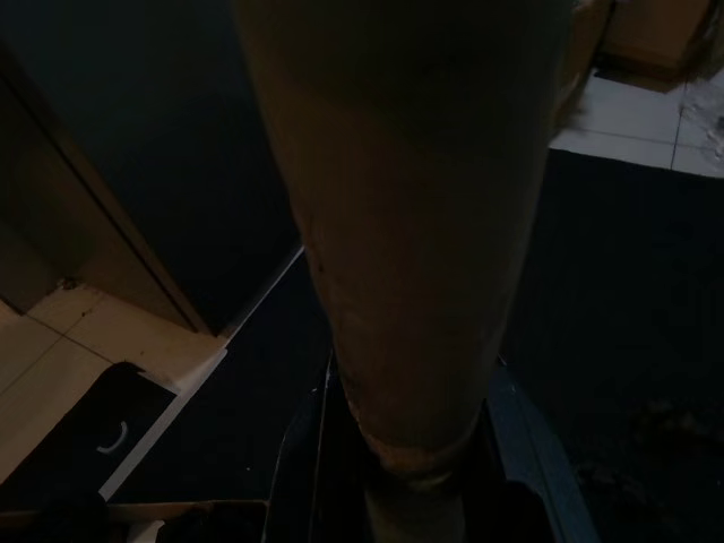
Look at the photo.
[request] Find which of point x=678, y=118 and point x=333, y=147 lies farther from the camera.
[A] point x=678, y=118
[B] point x=333, y=147
[reply] A
[request] When you look at this picture and think about how far things are from the camera, which would you say is nearer, point x=526, y=80 or point x=59, y=387?
[A] point x=526, y=80
[B] point x=59, y=387
[reply] A
[request] distance camera point x=385, y=421
[A] 3.3 cm
[B] 6.4 cm
[reply] B
[request] Tell me the distance from the viewpoint to point x=54, y=335.
[A] 52.3 cm
[B] 27.6 cm
[C] 99.0 cm
[reply] C
[request] At what distance from the camera does point x=52, y=308 appear?
[A] 103.6 cm
[B] 10.9 cm
[C] 23.1 cm
[D] 49.0 cm
[reply] A
[request] How far do you reckon point x=59, y=387 is from point x=333, y=147?
[A] 108.7 cm
[B] 234.0 cm
[reply] A
[request] Point x=52, y=308 to point x=678, y=118, how far?
[A] 98.5 cm
[B] 61.3 cm
[C] 158.2 cm
[reply] C
